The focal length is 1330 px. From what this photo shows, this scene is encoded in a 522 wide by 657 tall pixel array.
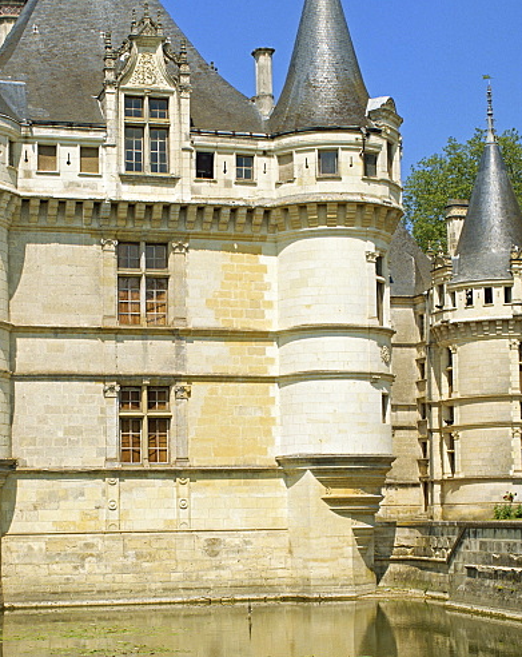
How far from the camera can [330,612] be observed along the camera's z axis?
2724cm

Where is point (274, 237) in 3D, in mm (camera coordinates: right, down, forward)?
(294, -2042, 29622)

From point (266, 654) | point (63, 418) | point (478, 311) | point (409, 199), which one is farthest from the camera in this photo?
point (409, 199)

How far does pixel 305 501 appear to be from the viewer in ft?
94.9

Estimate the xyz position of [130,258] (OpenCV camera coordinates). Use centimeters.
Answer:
(-284, -152, 2865)

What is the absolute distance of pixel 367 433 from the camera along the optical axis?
28.8 m

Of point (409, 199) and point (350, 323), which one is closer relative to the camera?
point (350, 323)

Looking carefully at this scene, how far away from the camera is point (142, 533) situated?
28.0 metres

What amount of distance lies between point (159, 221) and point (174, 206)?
45 cm

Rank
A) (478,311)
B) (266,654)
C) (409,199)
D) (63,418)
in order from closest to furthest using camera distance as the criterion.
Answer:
(266,654)
(63,418)
(478,311)
(409,199)

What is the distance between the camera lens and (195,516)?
2851 cm

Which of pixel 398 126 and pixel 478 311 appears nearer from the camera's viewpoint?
pixel 398 126

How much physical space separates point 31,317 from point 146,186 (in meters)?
3.74

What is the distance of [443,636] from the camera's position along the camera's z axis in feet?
78.2

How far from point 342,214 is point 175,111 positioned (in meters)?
4.26

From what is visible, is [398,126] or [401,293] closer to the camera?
[398,126]

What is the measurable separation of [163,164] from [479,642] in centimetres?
1214

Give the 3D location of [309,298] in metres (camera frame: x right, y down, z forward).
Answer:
(1.04, -0.66, 28.95)

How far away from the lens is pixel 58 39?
30068mm

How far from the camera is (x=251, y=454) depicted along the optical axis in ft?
95.1

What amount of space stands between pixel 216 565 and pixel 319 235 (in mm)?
7465

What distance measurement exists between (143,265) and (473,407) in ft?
45.5

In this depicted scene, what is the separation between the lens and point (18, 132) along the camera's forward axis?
89.7ft
